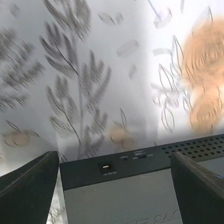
range to the switch located at 132,217 from gripper tips:
0.048 metres
